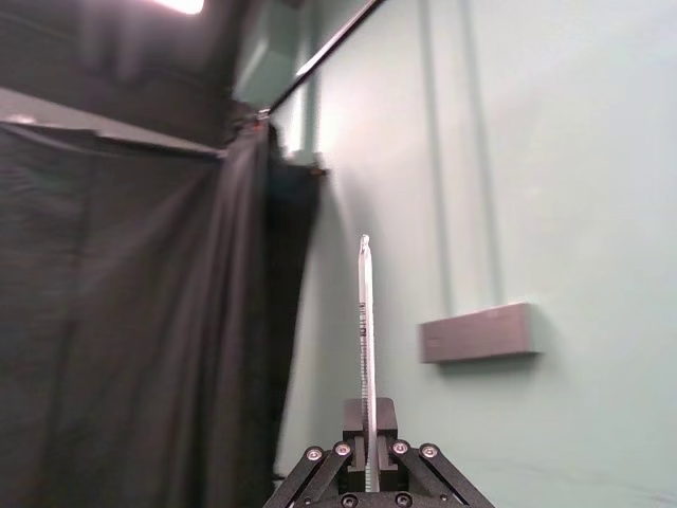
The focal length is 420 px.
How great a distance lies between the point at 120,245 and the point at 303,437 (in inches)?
31.94

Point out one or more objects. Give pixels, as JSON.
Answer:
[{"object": "thermometer", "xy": [366, 316]}]

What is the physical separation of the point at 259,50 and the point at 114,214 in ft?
4.784

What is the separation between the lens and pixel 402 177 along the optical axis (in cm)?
112.8

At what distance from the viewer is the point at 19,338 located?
1.063 meters

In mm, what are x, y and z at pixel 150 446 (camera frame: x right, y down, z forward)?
(-511, 494, 1100)

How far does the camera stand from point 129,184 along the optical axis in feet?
4.164

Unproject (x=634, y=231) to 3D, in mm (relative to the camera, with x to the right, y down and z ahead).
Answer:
(440, -45, 623)

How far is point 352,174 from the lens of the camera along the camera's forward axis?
1.354m

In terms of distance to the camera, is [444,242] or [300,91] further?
[300,91]

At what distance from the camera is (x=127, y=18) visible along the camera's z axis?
299.0cm

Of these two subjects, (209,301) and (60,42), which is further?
(60,42)

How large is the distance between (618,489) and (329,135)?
131.6 cm

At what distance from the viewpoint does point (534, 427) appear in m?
0.704

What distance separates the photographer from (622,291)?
2.043 feet

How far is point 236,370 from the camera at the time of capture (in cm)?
96.5

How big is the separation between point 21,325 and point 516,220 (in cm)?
122.5

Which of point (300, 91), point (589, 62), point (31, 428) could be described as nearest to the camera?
point (589, 62)
